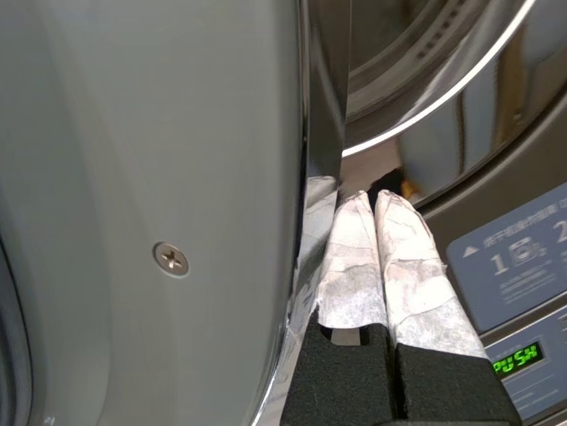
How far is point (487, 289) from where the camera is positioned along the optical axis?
0.355 meters

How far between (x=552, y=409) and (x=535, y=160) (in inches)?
10.10

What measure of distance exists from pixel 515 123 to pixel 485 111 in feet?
0.088

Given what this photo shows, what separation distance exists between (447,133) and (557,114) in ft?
0.291

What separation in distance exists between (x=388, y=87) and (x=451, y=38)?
2.13 inches

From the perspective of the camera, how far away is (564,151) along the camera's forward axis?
325 millimetres

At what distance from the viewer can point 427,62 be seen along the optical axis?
0.303m

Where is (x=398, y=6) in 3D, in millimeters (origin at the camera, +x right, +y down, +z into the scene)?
(76, -137, 291)

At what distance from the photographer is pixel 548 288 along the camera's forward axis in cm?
35.9

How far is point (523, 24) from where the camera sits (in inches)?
11.66

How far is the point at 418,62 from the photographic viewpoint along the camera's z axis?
303 millimetres

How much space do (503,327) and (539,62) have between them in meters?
0.219

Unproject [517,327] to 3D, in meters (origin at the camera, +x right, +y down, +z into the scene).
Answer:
(0.207, 0.102, 0.371)

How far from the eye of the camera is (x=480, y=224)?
338 millimetres

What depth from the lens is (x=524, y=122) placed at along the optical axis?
31.7 cm

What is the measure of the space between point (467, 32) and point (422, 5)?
3.7cm

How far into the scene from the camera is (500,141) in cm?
32.0

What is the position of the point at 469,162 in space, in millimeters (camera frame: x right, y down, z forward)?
(140, -38, 323)
